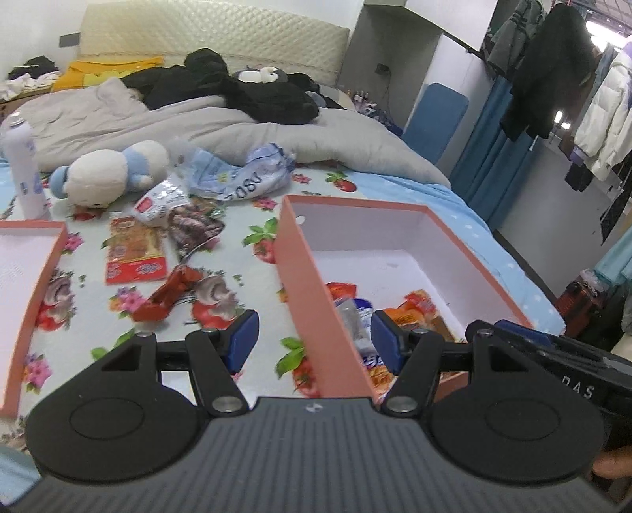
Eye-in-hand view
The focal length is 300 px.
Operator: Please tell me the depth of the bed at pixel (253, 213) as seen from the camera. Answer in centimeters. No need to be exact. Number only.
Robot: 59
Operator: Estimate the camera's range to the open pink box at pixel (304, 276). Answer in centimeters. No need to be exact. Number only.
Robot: 37
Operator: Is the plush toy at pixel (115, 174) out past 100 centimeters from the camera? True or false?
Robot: false
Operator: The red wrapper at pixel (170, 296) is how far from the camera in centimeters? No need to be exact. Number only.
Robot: 36
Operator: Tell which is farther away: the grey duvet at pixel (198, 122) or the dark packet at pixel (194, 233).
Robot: grey duvet
